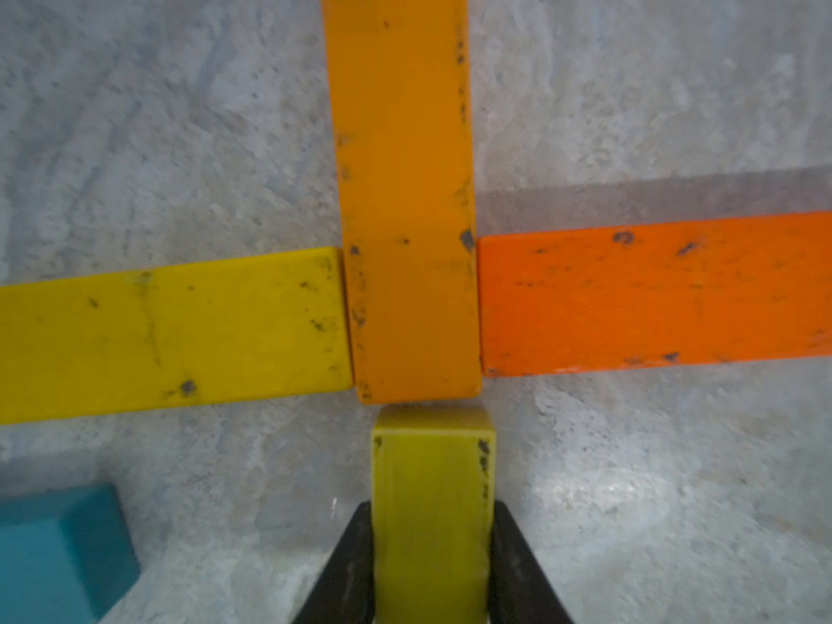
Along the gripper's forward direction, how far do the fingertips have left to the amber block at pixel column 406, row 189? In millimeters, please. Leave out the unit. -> 11
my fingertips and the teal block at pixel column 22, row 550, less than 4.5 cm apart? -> No
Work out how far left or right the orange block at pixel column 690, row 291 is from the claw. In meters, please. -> right by 0.053
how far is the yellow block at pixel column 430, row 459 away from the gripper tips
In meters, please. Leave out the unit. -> 0.028
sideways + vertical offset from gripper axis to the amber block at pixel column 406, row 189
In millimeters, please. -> left by 6 and up by 78
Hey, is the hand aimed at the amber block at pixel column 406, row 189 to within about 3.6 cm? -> No
